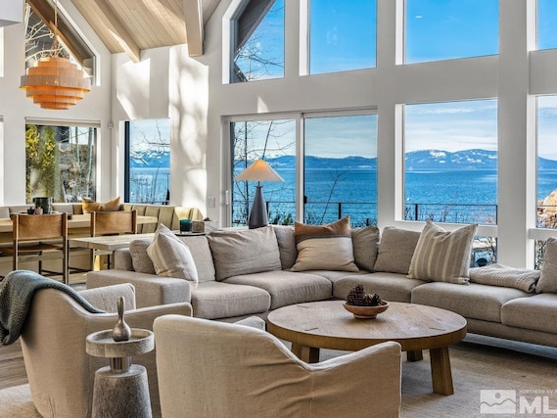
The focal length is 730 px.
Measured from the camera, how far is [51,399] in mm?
3677

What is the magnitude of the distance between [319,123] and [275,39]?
1.23 m

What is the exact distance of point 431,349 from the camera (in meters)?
4.22

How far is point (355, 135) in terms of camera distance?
7774 millimetres

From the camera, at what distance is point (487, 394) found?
14.0 feet

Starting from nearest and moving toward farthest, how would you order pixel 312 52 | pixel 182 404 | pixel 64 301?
1. pixel 182 404
2. pixel 64 301
3. pixel 312 52

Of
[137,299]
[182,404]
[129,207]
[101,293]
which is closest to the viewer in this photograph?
[182,404]

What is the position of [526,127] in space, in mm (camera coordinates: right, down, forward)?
(2157, -708, 6359)

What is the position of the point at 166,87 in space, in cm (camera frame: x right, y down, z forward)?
(-147, -160, 953)

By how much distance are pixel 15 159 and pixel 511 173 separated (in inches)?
247

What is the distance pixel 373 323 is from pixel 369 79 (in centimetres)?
379

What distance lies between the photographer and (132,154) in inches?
411

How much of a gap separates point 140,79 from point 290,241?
437cm

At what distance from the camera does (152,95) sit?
976 cm

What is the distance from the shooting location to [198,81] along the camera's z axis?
30.0 feet

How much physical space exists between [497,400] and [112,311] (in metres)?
2.25

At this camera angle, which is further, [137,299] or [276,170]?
[276,170]

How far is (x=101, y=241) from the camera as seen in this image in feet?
21.3

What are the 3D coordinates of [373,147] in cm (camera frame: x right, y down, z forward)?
(100, -65, 764)

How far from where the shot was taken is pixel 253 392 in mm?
2546

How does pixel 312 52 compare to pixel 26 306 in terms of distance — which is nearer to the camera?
pixel 26 306

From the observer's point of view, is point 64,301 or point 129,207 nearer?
point 64,301

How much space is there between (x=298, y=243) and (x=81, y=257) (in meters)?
3.43
